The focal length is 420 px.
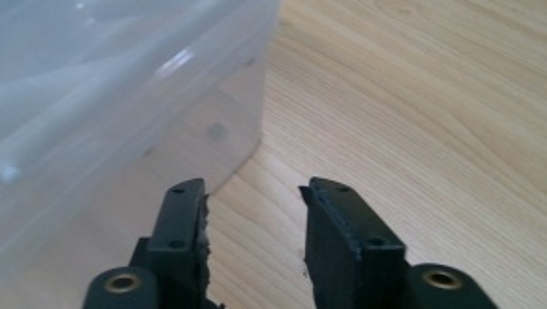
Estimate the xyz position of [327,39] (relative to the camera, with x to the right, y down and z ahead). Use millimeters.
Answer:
(37, -81, 309)

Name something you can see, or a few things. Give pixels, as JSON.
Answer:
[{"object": "clear bin", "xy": [8, 96]}]

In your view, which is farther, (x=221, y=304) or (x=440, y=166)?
(x=440, y=166)

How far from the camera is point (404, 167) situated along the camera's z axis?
255mm

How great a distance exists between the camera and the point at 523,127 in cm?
27.4

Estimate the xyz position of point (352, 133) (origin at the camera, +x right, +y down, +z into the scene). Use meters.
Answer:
(0.047, -0.013, 0.267)

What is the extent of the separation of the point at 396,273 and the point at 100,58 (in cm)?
10.6

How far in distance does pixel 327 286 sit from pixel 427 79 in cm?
23.6

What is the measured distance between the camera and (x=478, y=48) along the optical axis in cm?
30.9

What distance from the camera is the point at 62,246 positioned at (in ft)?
0.492

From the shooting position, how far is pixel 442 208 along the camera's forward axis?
0.796ft

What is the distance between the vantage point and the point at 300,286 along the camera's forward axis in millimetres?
213

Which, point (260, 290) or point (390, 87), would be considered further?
point (390, 87)

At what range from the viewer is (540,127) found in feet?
0.902

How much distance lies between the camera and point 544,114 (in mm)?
281

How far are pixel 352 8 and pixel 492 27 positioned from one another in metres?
0.097

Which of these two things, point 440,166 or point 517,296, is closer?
point 517,296

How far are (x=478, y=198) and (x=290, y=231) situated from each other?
107mm
